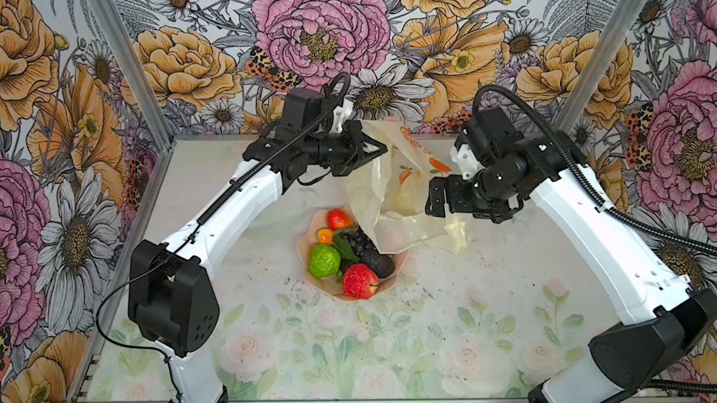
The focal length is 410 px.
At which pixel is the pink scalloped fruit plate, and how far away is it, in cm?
(308, 238), 96.7 cm
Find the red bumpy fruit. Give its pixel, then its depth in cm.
(359, 281), 83.5 cm
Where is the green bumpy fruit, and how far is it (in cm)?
(325, 260), 87.9 cm
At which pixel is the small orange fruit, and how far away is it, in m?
(325, 236), 0.947 m
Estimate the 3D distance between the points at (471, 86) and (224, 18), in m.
0.676
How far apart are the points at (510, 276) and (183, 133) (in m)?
1.016
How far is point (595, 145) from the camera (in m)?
1.120
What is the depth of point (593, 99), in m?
1.127
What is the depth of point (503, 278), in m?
0.959
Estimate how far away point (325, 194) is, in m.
1.116
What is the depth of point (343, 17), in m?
1.001
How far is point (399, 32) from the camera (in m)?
1.031
